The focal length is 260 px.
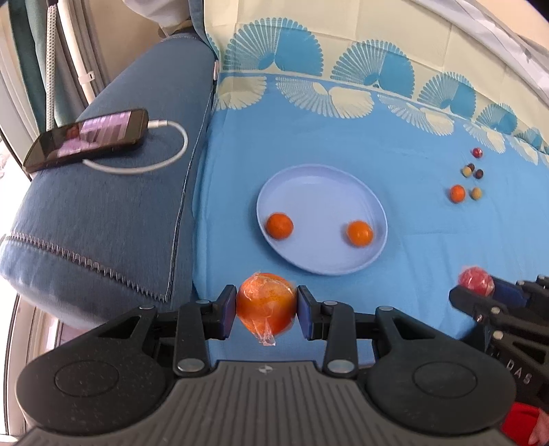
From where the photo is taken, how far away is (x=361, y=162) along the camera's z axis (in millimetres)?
484

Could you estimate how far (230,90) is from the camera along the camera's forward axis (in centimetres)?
60.2

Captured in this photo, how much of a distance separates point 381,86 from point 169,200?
69.3 cm

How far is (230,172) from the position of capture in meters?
0.435

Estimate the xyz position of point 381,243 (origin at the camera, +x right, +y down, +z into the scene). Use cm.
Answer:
(16.6, 2.1, 35.0)

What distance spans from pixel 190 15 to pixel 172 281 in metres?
0.710

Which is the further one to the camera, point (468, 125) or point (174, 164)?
point (468, 125)

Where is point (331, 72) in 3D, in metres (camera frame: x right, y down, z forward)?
(0.180, -0.441, 0.606)

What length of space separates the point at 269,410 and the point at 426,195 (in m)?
0.520

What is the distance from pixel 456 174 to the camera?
0.490 m

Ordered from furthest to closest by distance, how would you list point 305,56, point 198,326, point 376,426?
point 305,56, point 198,326, point 376,426

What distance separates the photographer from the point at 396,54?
0.549m

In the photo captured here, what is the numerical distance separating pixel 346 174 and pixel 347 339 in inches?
15.26

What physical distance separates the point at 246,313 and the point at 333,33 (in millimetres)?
715

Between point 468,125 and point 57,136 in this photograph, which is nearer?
point 57,136

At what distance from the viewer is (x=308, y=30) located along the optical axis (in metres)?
0.516

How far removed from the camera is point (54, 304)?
16.0 cm

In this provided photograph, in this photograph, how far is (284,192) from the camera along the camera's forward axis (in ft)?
1.341

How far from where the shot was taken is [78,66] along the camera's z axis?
46.5 cm

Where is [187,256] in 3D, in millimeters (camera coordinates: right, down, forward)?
(-102, 35, 313)

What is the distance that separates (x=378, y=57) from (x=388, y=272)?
24.16 inches

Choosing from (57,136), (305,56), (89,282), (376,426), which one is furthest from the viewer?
(305,56)

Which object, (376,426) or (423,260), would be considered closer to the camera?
(376,426)
